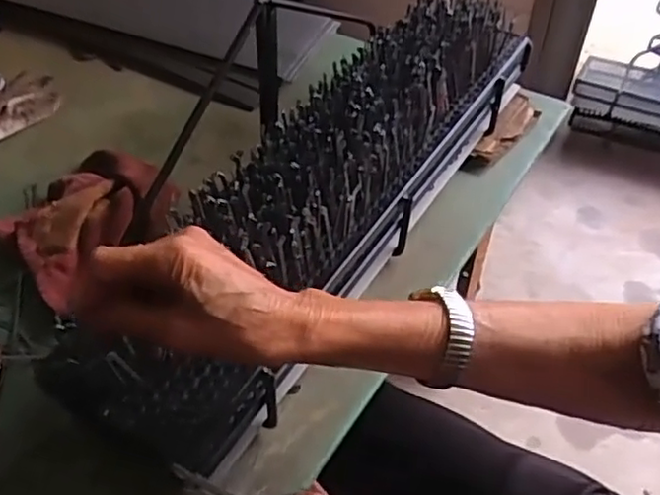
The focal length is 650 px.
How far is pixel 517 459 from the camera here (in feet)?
1.87

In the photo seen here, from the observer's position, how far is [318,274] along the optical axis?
0.52 meters

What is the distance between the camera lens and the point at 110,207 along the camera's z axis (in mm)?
645

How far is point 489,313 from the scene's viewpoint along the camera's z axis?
1.332 ft

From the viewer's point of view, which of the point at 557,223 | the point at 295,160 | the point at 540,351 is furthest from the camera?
the point at 557,223

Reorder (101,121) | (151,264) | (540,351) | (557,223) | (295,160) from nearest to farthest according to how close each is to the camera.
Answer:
(151,264), (540,351), (295,160), (101,121), (557,223)

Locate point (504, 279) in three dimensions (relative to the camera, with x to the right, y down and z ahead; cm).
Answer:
(37.1, 6.7, 143.7)

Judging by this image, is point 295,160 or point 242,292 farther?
point 295,160

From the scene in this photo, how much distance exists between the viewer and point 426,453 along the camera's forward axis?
580 millimetres

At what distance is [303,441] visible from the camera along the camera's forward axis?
0.52 meters

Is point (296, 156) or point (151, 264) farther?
point (296, 156)

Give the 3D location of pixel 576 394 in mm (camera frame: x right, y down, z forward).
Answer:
(146, 88, 408)

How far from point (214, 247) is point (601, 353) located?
0.23 metres

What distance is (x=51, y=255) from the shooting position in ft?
2.02

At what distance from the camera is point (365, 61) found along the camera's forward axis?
25.64 inches

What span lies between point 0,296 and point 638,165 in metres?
1.45

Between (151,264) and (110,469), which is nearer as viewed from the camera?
(151,264)

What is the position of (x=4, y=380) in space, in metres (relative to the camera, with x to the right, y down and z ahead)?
(-0.285, 0.116, 0.549)

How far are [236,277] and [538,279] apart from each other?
1.18 metres

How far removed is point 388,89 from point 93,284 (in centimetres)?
36.7

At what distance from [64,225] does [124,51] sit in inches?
14.99

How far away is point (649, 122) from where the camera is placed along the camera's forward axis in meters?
1.57

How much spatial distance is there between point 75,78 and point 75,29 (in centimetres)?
10.2
